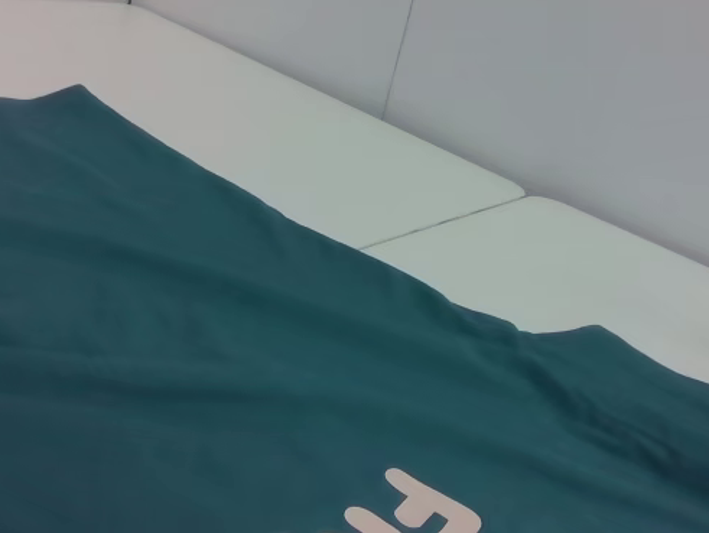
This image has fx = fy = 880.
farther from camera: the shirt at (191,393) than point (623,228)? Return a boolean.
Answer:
False
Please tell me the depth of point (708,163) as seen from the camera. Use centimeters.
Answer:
Roughly 76 centimeters.
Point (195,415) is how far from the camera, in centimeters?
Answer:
39 centimeters, roughly.
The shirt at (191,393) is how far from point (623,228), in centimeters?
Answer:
My estimate is 53 centimeters.
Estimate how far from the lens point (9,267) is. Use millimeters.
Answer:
Estimated at 458 millimeters.
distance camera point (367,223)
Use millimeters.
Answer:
It's about 655 millimeters away.
